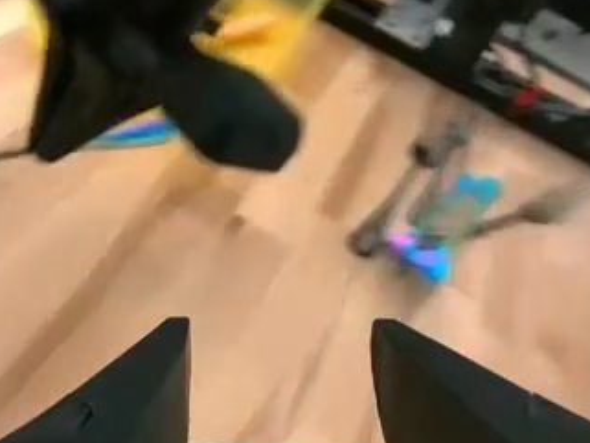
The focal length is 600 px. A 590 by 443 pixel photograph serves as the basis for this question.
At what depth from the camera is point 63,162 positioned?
1.189ft

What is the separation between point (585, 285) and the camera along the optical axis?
49.0cm

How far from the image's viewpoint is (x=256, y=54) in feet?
1.73

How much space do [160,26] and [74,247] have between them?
14.4cm

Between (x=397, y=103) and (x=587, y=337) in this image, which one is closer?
(x=587, y=337)

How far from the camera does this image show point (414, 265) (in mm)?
420

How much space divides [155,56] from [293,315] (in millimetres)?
180

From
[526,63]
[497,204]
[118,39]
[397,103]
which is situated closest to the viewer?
[118,39]

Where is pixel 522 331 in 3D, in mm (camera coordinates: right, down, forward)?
(154, 76, 422)

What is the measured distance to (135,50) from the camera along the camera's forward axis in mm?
234

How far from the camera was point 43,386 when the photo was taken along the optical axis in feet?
0.87

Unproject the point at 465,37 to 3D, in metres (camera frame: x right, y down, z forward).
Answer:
(0.167, -0.182, 0.617)

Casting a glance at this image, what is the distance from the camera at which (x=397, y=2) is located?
0.69 metres

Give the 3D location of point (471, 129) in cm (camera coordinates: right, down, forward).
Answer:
(16.7, -8.8, 59.5)

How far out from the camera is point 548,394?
392 mm

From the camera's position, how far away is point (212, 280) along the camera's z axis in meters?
0.35

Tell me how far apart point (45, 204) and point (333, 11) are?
1.353ft

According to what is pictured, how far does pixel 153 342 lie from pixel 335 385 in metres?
0.26

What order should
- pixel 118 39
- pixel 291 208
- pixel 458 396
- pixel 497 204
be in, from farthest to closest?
pixel 497 204
pixel 291 208
pixel 118 39
pixel 458 396

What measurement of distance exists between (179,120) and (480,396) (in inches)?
6.39

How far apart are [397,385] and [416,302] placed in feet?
1.04

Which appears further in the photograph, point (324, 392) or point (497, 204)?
point (497, 204)
